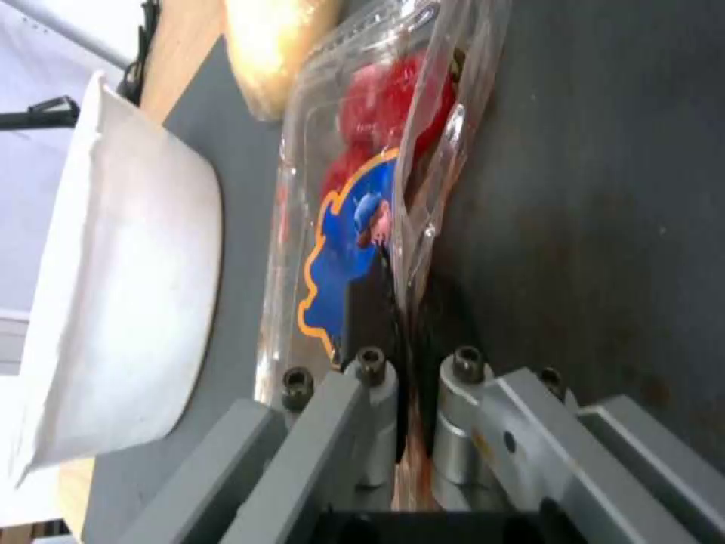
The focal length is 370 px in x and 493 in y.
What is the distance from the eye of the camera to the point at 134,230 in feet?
0.741

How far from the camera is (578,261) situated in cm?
10.5

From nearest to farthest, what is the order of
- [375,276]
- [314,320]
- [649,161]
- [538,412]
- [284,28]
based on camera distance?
[538,412] → [649,161] → [375,276] → [314,320] → [284,28]

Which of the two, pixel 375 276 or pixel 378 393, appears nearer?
pixel 378 393

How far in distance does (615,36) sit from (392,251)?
0.269 ft

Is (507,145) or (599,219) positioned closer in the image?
(599,219)

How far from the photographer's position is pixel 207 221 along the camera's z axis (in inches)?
10.82

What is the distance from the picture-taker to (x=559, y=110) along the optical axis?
11.6 cm

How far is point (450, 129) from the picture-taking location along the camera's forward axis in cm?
13.5

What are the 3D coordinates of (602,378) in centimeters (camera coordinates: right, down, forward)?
(6.3, 2.2, 9.7)

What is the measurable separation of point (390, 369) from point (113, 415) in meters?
0.227

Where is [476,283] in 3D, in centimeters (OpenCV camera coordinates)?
(3.9, 0.4, 12.7)

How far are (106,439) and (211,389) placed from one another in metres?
0.071

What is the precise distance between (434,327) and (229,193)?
0.231m

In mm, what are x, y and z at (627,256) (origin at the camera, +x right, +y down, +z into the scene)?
(70, -2, 97)

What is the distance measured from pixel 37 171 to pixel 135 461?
943 millimetres

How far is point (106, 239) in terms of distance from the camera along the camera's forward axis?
210 mm

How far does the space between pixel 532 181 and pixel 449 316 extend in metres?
0.043

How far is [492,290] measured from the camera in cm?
12.3

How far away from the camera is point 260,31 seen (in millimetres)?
201

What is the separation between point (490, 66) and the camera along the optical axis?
0.135 metres

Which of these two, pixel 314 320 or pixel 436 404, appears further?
pixel 314 320

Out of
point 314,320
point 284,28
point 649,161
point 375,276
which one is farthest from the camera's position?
point 284,28
